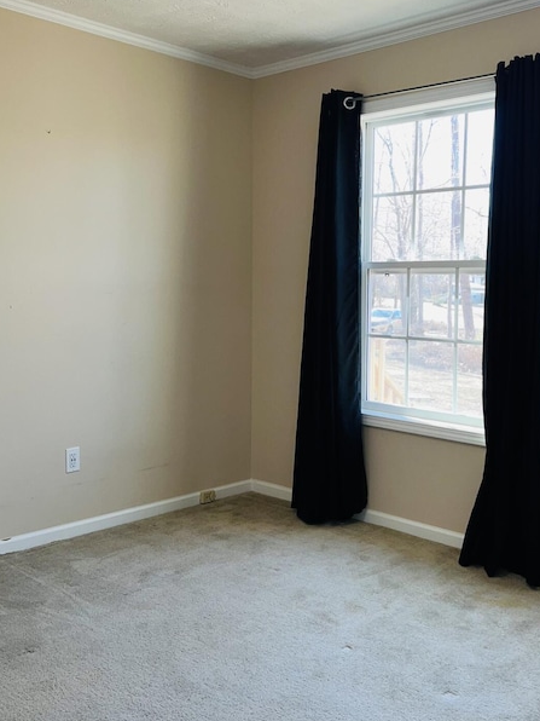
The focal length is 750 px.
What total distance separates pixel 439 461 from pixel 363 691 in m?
1.53

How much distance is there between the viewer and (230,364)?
4.54 m

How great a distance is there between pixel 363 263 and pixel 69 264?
5.02 ft

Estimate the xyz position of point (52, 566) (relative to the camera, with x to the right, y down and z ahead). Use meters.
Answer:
(-0.98, 0.93, 3.45)

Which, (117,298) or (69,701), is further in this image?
(117,298)

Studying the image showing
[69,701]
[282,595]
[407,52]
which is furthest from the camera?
[407,52]

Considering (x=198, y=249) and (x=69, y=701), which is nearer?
(x=69, y=701)

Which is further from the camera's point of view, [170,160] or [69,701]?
[170,160]

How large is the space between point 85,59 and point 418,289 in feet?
6.70

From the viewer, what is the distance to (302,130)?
4247 mm

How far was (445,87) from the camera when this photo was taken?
11.7 feet

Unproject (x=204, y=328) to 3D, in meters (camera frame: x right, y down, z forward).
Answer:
(-0.38, -0.19, 4.39)

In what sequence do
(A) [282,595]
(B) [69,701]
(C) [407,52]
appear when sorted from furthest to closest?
(C) [407,52] → (A) [282,595] → (B) [69,701]

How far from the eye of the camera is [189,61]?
13.7 feet

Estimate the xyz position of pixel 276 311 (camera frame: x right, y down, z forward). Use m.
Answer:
(0.04, -0.30, 4.50)

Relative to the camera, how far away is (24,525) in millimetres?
3693

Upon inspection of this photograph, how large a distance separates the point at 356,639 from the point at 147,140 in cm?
272

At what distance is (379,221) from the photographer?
4008 millimetres

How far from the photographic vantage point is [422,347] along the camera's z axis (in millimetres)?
3845

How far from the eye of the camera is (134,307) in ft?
13.3

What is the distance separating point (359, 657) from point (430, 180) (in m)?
2.31

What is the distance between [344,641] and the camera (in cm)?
274

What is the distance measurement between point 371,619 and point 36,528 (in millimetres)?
1747
